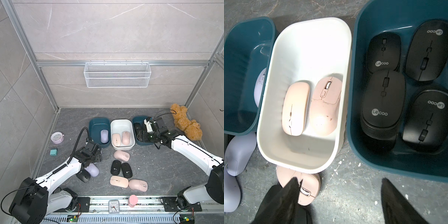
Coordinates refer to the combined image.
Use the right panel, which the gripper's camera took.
Looking down from my wrist, is the white box @ (293,161) off to my left? Answer yes or no. yes
What distance separates the white box @ (293,161) from the camera, in cm? Leave out the unit. 21.9
